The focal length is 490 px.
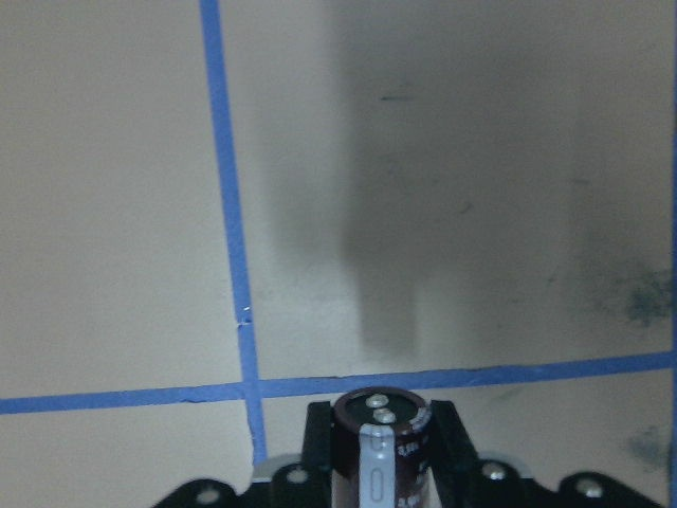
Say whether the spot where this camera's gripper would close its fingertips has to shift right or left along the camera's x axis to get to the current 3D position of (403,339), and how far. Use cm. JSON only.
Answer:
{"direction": "right", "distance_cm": 2.2}

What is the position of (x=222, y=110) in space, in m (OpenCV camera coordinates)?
(-0.065, -0.077, 0.263)

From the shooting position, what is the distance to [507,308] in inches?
10.74

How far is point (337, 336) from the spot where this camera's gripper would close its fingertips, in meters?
0.120

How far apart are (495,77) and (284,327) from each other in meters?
0.177

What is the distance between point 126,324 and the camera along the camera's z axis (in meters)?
0.283

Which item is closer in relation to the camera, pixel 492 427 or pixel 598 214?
pixel 598 214

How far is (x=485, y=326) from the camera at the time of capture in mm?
275

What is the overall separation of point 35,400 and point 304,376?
163 millimetres

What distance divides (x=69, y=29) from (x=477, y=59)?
0.217 meters

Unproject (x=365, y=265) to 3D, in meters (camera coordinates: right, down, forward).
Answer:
(0.012, 0.007, 0.273)

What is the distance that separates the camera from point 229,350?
28.3 centimetres

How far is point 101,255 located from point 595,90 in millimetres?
283

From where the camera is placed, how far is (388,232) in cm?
26.9

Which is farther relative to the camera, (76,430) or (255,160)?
(76,430)

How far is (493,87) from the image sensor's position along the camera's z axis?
0.256m

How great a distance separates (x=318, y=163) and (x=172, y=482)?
0.210m

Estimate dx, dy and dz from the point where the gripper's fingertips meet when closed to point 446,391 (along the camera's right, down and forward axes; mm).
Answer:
(48, 21, 121)

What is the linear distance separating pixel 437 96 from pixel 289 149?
83 millimetres

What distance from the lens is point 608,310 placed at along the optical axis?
0.270 metres

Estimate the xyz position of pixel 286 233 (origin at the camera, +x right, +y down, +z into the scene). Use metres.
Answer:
(-0.032, -0.011, 0.272)

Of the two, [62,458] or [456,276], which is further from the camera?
[62,458]

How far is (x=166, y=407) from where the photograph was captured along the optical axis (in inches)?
11.39

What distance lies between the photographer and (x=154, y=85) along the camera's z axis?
0.863ft

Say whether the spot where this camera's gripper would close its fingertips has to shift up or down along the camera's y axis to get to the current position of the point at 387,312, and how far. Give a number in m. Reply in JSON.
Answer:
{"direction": "up", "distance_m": 0.025}
